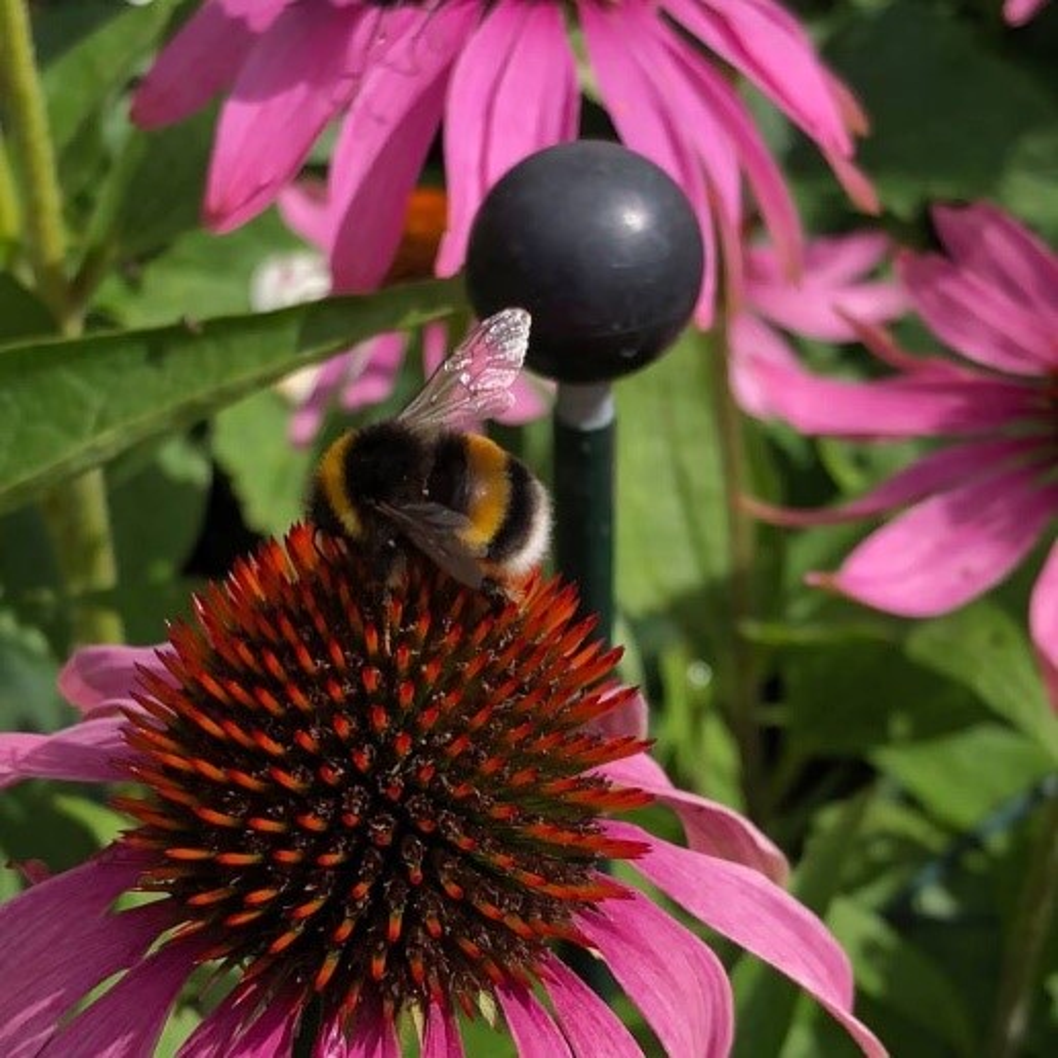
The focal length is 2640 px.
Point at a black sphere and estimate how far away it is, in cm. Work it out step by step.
Pixel: (589, 259)
Endpoints: (525, 160), (653, 359)
Span in pixels = √((653 − 525)² + (359 − 160)²) = 237 px
Real span ≈ 1.8 cm
Distance = focal length × real span ÷ span in pixels = 2640 × 1.8 ÷ 237 = 20.1 cm
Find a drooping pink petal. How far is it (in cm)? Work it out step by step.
Pixel: (909, 482)
Endpoints: (755, 515), (1038, 445)
Span in pixels = √((1038 − 755)² + (515 − 445)²) = 292 px
Real span ≈ 3.0 cm
Distance = focal length × real span ÷ span in pixels = 2640 × 3.0 ÷ 292 = 27.1 cm
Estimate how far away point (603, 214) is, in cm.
19.9
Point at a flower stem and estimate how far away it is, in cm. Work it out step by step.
Pixel: (739, 591)
Endpoints: (718, 324), (755, 821)
Span in pixels = √((755 − 718)² + (821 − 324)²) = 498 px
Real span ≈ 5.8 cm
Distance = focal length × real span ÷ span in pixels = 2640 × 5.8 ÷ 498 = 30.7 cm
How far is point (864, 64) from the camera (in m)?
0.40
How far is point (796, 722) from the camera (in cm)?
30.6
